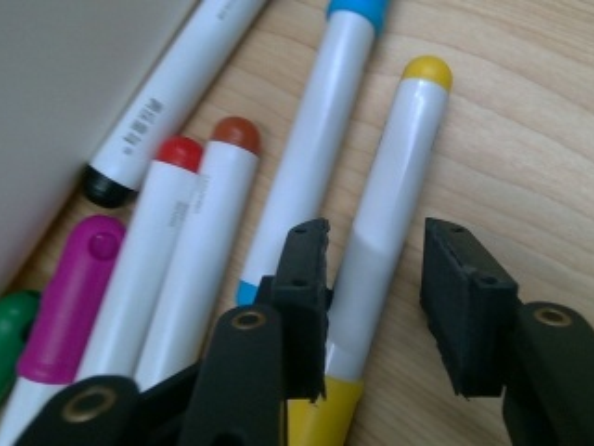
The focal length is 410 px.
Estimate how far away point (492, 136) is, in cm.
11.9
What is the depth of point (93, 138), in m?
0.115
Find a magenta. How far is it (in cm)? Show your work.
Position in the image: (67, 287)
Opposite edges: (33, 323), (85, 343)
Apparent span = sqrt((85 - 33)^2 + (343 - 323)^2) = 56 px
True span: about 1.5 cm
Depth = focal length * true span / apparent span = 410 * 1.5 / 56 = 11.0 cm
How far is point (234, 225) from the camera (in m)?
0.115
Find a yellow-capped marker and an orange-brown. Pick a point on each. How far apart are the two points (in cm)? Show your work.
Yellow-capped marker: at (413, 140), depth: about 10.8 cm
Orange-brown: at (212, 223), depth: about 11.1 cm
Offset across the image: about 5.9 cm
Depth offset = 11.1 - 10.8 = 0.3 cm
Straight-line distance = sqrt(offset across the image^2 + depth offset^2) = sqrt(5.9^2 + 0.3^2) = 5.9 cm
